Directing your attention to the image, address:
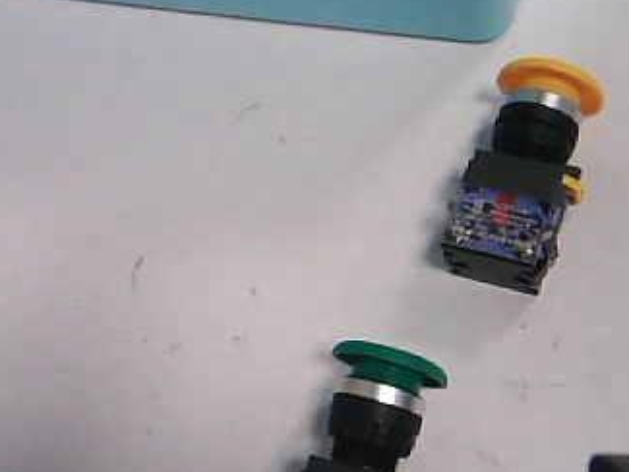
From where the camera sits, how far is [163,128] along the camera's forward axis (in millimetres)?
397

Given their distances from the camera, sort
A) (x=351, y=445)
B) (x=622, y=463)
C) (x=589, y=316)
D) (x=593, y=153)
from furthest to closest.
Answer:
(x=593, y=153) → (x=589, y=316) → (x=351, y=445) → (x=622, y=463)

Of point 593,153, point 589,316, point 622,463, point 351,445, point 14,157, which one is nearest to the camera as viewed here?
point 622,463

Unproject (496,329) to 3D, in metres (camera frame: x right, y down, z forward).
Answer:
(0.062, 0.032, 0.324)

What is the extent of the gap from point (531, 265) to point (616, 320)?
38 millimetres

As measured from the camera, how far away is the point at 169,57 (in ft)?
1.352

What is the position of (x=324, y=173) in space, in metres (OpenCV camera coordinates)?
(0.004, -0.025, 0.368)

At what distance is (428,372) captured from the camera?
290 millimetres

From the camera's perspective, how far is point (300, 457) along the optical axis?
324 mm

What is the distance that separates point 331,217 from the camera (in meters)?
0.360

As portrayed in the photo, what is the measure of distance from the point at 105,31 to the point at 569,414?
261 millimetres

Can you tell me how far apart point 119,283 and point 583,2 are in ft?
0.695

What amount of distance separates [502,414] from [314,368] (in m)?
0.068

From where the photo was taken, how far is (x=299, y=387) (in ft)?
1.099

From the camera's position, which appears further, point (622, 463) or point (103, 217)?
point (103, 217)

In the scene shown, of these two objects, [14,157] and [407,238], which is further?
[14,157]

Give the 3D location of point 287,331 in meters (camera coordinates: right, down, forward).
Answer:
(-0.010, 0.035, 0.345)

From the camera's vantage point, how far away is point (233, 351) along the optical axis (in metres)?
0.348

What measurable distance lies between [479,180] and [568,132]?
3.6 cm

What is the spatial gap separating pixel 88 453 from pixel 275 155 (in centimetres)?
13.2

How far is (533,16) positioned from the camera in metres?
0.372

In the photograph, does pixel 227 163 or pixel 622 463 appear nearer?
pixel 622 463

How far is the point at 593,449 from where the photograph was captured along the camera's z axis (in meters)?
0.300
